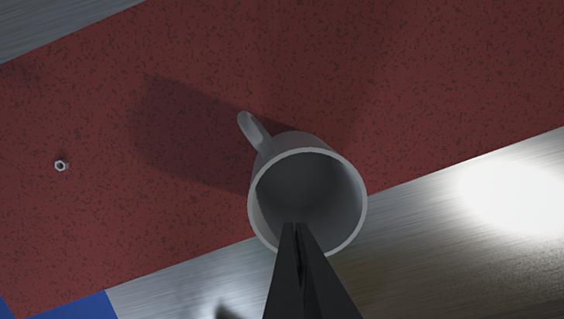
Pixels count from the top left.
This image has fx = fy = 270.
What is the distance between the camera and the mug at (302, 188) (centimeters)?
27.2 cm
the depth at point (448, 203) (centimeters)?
28.9 cm
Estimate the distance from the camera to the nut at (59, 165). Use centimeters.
25.6 cm
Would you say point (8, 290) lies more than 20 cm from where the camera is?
yes
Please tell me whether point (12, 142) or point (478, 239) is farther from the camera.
point (478, 239)
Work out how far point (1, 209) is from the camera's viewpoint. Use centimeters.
26.4 cm
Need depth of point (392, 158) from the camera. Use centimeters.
27.5 cm
